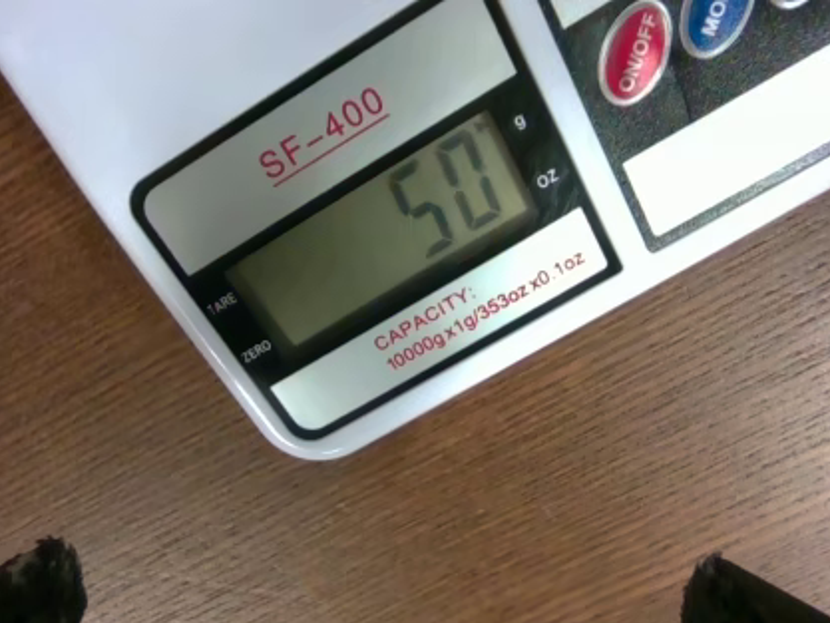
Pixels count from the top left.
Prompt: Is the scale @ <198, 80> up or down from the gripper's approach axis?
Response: Up.

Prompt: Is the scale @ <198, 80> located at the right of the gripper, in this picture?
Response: Nope.

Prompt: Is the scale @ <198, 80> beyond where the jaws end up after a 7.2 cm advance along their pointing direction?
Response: Nope.

